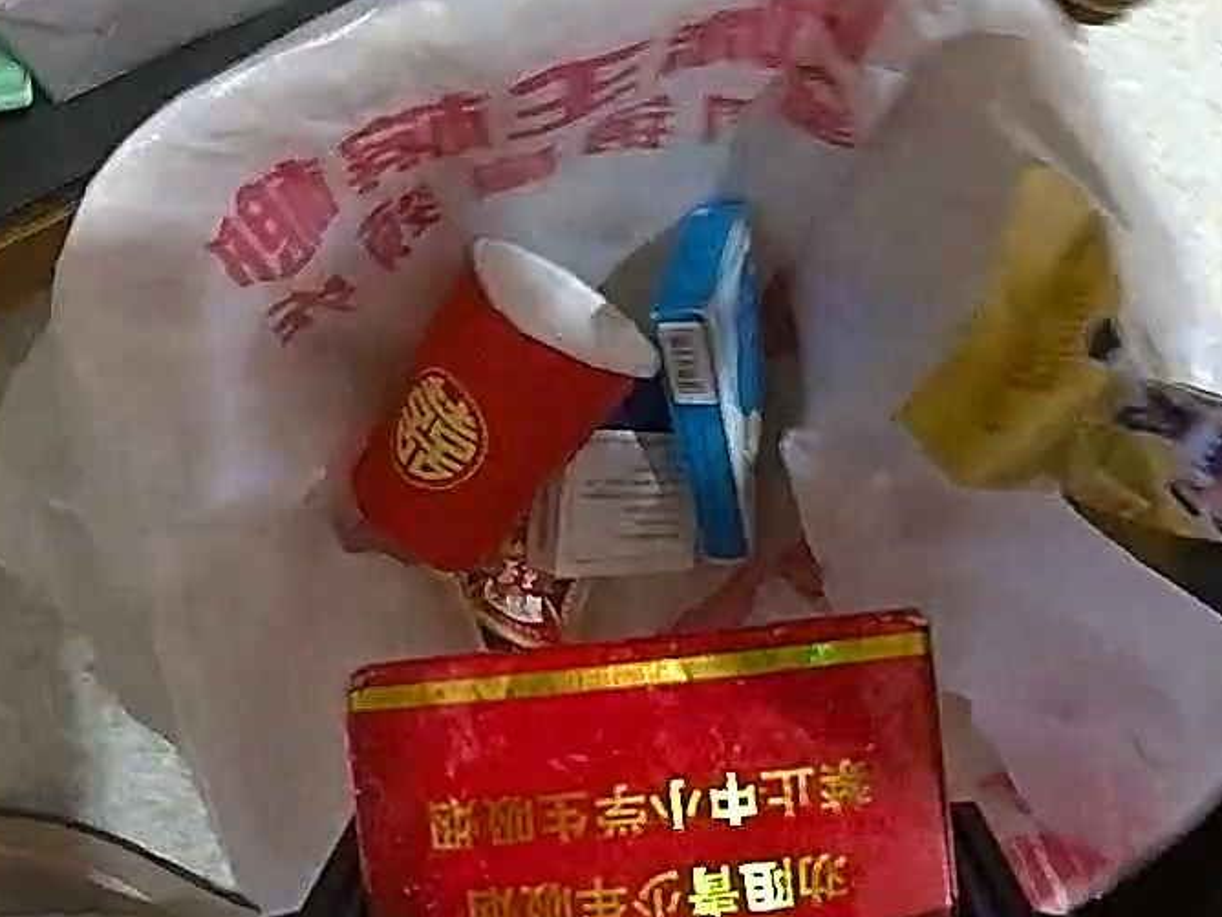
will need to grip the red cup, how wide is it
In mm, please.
53 mm

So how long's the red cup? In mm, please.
96 mm

